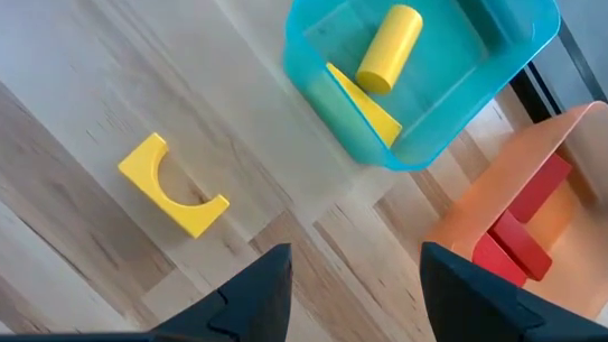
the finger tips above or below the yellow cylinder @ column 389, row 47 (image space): Below.
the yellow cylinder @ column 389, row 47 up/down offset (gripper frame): 6.4 cm up.
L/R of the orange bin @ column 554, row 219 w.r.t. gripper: Right.
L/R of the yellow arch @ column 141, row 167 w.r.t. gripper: Left.
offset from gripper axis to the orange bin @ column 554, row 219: 21.3 cm right; 9.0 cm down.
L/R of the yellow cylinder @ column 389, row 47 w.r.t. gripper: Right.
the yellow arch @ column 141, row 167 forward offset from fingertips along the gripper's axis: 10.3 cm.
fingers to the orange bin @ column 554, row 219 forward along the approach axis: 23.0 cm.
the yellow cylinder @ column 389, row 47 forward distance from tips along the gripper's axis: 18.8 cm.
